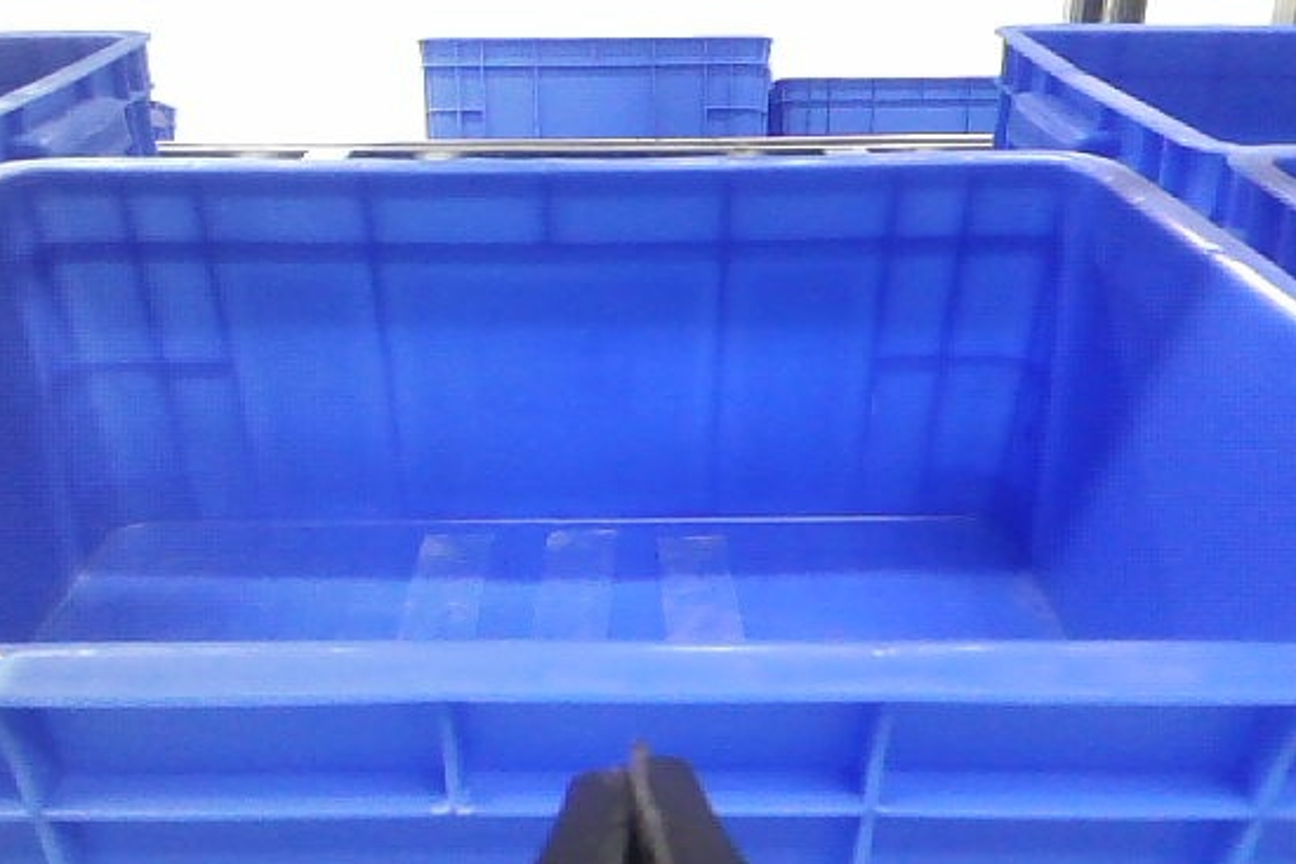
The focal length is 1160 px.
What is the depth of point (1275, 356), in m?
0.32
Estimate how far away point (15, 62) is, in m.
0.72
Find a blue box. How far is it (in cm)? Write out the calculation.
Pixel: (488, 88)
Opposite edges: (425, 88), (766, 88)
Span in pixels = 766 - 425 = 341 px
True span ≈ 40.9 cm
Distance = focal length * true span / span in pixels = 1160 * 40.9 / 341 = 139.1 cm
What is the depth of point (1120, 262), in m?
0.41
